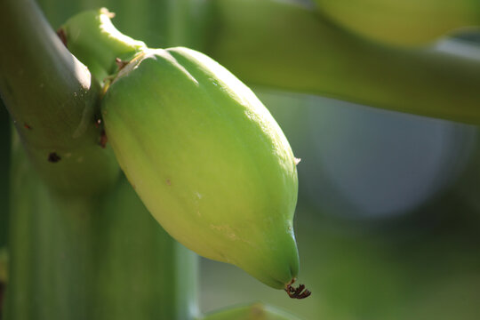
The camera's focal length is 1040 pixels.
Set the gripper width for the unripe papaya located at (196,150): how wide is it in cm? 5.1 centimeters
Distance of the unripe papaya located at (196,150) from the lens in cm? 34.1 centimeters
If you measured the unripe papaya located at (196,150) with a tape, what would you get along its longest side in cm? 12.0 centimeters
